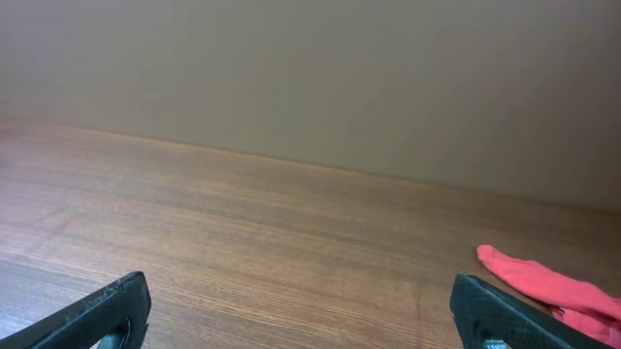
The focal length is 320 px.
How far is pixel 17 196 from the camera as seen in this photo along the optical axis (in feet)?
1.471

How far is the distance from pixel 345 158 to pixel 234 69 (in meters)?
0.271

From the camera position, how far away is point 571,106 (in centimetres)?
50.6

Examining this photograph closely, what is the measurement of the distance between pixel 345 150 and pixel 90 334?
0.563m

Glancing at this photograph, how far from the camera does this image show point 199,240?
0.397 meters

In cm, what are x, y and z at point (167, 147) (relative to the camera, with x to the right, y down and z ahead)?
(-29.2, -5.4, 65.4)

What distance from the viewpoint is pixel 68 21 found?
0.615m

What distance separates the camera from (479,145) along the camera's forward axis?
56.0 cm

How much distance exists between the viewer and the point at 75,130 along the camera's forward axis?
2.273 feet

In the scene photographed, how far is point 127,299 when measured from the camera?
82 mm

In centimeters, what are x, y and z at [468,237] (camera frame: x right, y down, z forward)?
(23.3, 9.4, 45.5)

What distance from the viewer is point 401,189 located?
0.573m

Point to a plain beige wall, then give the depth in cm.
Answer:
(310, 79), 56.7 cm

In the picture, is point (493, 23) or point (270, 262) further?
point (493, 23)

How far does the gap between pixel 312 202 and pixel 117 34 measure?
0.501 meters

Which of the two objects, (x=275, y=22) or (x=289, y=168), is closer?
(x=275, y=22)

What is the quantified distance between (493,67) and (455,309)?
52.7cm

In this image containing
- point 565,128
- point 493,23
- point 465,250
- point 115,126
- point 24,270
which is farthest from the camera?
point 115,126
